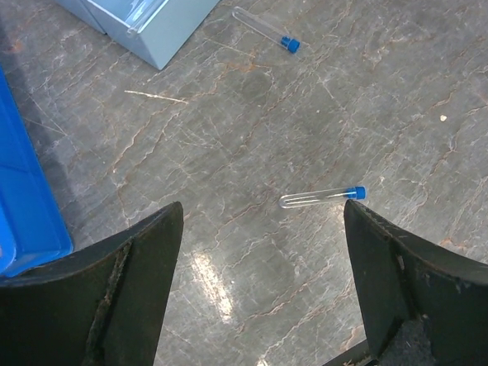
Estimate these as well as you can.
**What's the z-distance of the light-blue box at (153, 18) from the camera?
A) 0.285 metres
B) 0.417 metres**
A

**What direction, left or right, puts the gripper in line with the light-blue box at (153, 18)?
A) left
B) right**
A

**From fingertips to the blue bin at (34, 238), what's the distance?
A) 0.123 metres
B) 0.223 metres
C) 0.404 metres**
B

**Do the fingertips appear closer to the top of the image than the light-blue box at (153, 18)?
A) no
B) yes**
A

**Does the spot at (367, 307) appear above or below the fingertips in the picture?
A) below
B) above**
A

